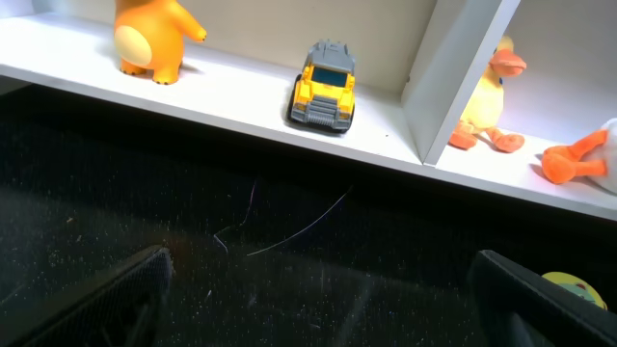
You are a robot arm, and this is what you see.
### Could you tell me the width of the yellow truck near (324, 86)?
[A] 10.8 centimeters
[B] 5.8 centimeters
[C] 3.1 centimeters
B

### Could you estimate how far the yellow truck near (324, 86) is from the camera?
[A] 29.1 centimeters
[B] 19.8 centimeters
A

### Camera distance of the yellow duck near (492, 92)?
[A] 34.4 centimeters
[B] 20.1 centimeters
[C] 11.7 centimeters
A

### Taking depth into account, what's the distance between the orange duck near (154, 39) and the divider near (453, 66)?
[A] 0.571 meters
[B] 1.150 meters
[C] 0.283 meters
C

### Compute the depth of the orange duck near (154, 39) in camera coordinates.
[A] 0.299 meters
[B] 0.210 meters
A

